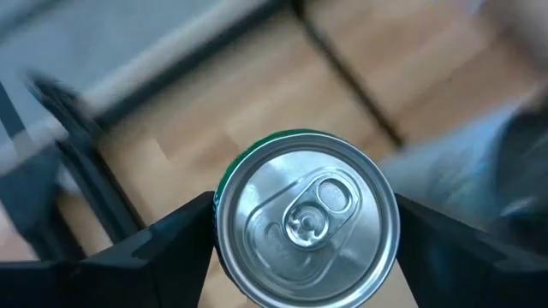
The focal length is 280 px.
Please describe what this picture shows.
The picture shows the top of a metal beverage can with a green edge between dark gripper fingers, above a blurred background with a wood-toned surface and dark objects.

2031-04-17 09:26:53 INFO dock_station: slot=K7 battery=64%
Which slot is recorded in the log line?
The slot recorded in the log line is K7.

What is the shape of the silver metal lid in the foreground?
The silver metal lid is round.

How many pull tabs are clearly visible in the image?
There is one pull tab clearly visible.

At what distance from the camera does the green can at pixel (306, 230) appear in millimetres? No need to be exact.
82

